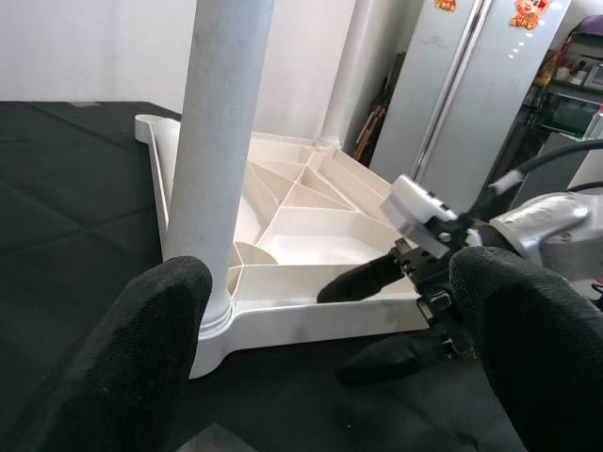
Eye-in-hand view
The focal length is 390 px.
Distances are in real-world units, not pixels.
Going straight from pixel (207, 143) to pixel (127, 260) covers 17.8 centimeters.
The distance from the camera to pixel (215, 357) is 22.9 centimeters.
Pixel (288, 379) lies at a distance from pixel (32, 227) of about 25.1 centimeters.
